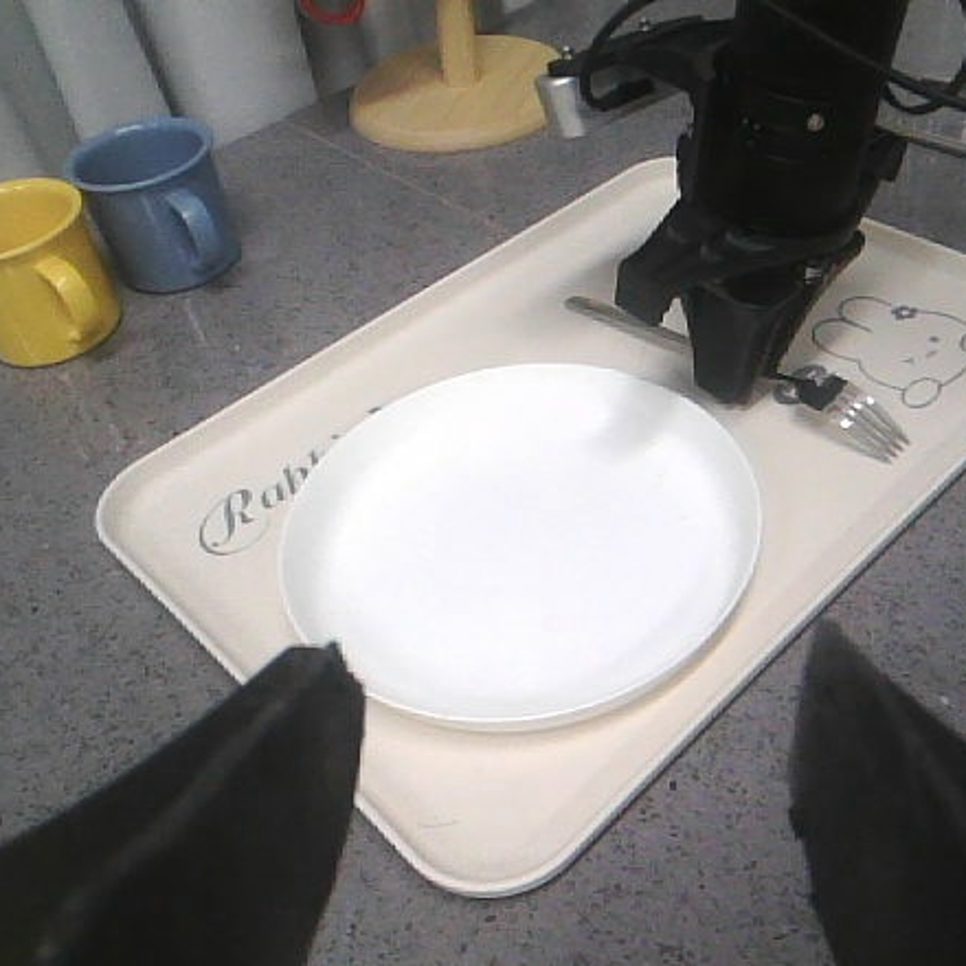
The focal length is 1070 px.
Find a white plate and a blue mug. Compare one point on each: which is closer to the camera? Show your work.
White plate: at (523, 538), depth ≈ 42.6 cm
Blue mug: at (148, 176), depth ≈ 58.1 cm
Compare the depths: 42.6 < 58.1
Closer: white plate
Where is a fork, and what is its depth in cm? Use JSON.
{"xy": [866, 427], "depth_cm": 45.6}
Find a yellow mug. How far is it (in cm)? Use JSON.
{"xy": [12, 246], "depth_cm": 54.5}
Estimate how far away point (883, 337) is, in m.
0.499
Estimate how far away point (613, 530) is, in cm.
42.5
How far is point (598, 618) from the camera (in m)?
0.394
